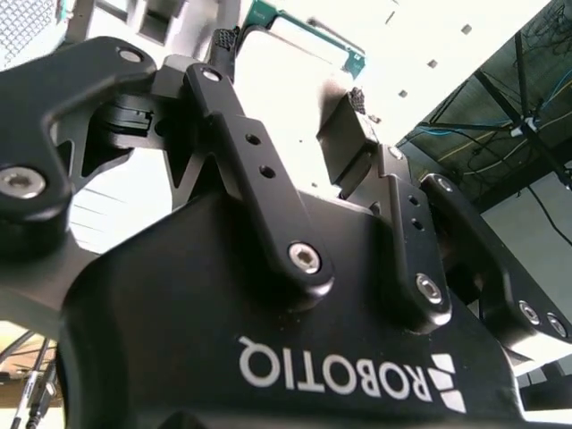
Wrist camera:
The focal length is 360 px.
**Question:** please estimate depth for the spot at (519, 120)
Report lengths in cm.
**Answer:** 101.4

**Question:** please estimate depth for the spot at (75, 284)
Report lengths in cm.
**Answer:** 6.2

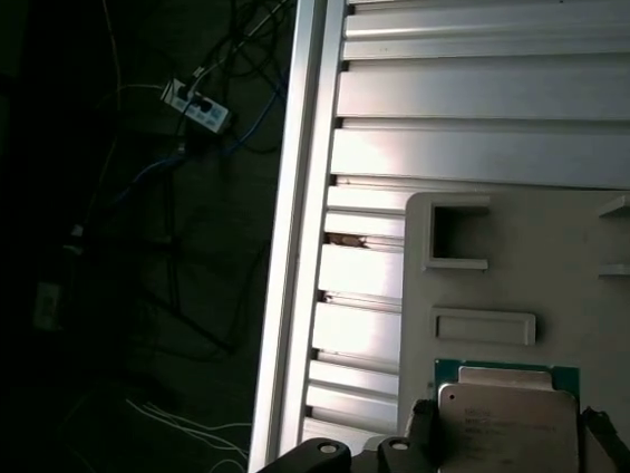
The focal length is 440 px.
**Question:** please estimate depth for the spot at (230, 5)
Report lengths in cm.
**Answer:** 114.1

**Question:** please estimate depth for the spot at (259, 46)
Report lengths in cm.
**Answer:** 111.0

